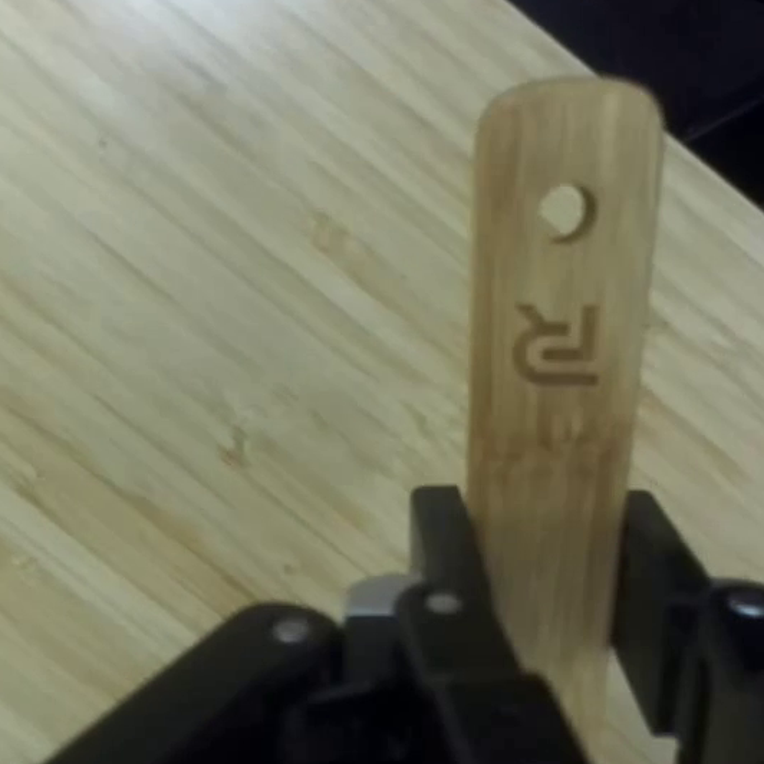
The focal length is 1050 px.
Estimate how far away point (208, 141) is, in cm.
22.4
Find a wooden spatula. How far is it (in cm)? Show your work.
Location: (573, 135)
Opposite edges: (469, 399), (635, 412)
Size in pixels = sqrt((635 - 469)**2 + (412 - 399)**2) = 167 px
True size ~ 2.3 cm
Distance from the camera = focal length * true size / size in pixels = 1050 * 2.3 / 167 = 14.5 cm
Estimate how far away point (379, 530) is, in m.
0.231
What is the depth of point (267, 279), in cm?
22.6
